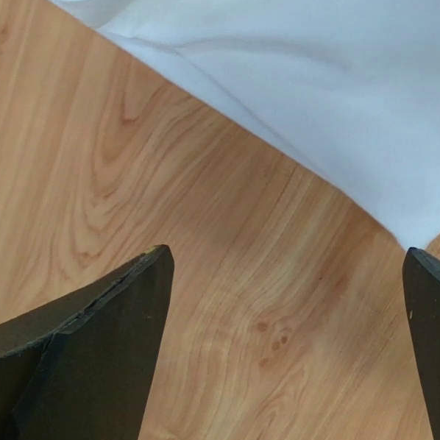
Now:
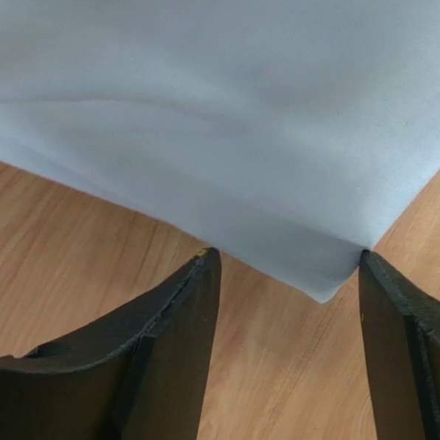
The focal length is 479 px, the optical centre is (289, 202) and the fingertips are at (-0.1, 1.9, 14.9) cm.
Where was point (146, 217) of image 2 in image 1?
[289, 159]
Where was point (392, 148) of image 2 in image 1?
out of view
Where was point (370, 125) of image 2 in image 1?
out of view
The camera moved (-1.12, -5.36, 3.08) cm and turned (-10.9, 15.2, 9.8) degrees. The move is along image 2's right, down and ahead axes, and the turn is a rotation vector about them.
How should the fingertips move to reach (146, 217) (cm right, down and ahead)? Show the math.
In image 1: (289, 159)
Lens distortion: small
Without the rotation = (289, 159) rotated by (10.9, -15.2, -9.8) degrees = (140, 73)
Disparity in y = 73 - 217 = -144 px
Pixels from centre = 73 - 202 = -129 px
Depth = (focal length * move down - pixels from centre * move ahead) / disparity = (479 * (-5.36) - (-129) * 3.08) / (-144) = (-2567.44 - (-397.32)) / (-144) = -2170.12 / (-144) = 15.1 cm
Right of the camera = (x - centre x) * depth / focal length = (146 - 289) * 15.1 / 479 = -4.5 cm
Down from the camera = (y - centre y) * depth / focal length = (217 - 202) * 15.1 / 479 = 0.5 cm
From the fingertips = (right, down, depth) - fingertips = (-4.5, 0.5, 15.1) - (-0.1, 1.9, 14.9) = (-4.4, -1.4, 0.2) cm
Is that point where the fingertips would close? maybe
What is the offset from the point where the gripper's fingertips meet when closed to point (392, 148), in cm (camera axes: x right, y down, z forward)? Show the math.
In image 1: out of view, so can't triangulate
Depth by eye ≈ 13.9 cm
Right of the camera = (x - centre x) * depth / focal length = (392 - 289) * 13.9 / 479 = 3.0 cm
Down from the camera = (y - centre y) * depth / focal length = (148 - 202) * 13.9 / 479 = -1.6 cm
From the fingertips = (right, down, depth) - fingertips = (3.0, -1.6, 13.9) - (-0.1, 1.9, 14.9) = (3.1, -3.5, -1.0) cm
Is that point where the fingertips would close? no
